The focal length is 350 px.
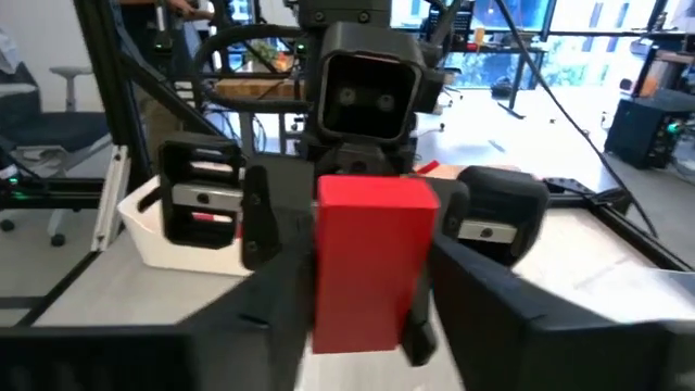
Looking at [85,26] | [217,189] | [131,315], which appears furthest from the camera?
[85,26]

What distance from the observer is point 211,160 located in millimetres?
164

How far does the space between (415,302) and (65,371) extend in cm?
8.7

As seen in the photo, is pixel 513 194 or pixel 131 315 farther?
pixel 131 315

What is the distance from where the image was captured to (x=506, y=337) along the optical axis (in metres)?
0.068

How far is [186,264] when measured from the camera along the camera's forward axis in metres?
0.418

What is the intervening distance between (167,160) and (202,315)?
121mm

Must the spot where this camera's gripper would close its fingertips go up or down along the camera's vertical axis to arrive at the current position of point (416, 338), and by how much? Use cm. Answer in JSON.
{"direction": "down", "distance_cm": 2.7}

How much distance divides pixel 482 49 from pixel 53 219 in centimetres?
377.1

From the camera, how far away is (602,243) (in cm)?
48.6

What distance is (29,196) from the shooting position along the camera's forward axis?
1.837 ft

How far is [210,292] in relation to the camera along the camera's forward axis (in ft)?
1.295

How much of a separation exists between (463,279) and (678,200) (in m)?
3.053

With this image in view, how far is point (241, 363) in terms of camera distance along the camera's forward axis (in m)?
0.048

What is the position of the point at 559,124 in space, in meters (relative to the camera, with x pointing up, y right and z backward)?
(0.706, 2.225, -3.634)

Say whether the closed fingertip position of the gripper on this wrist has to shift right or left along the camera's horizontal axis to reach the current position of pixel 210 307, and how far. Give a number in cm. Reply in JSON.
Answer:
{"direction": "left", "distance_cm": 3.5}

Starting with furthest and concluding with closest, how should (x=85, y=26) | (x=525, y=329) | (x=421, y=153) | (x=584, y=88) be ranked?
(x=584, y=88) > (x=421, y=153) > (x=85, y=26) > (x=525, y=329)

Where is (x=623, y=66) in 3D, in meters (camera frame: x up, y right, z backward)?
(1.369, 3.040, -3.813)

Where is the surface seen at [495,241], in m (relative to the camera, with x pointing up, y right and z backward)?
(-0.024, 0.076, -0.177)

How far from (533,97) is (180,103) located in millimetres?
4662

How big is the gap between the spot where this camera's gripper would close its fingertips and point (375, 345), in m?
0.031

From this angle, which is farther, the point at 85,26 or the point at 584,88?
the point at 584,88

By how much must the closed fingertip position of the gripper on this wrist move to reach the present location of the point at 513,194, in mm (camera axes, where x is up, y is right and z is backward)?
(17, 69, -57)

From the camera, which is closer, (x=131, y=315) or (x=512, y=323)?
(x=512, y=323)

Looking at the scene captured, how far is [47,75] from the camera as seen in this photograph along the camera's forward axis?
2.010 metres

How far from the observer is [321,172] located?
0.181 metres

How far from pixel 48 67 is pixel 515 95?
4267 millimetres
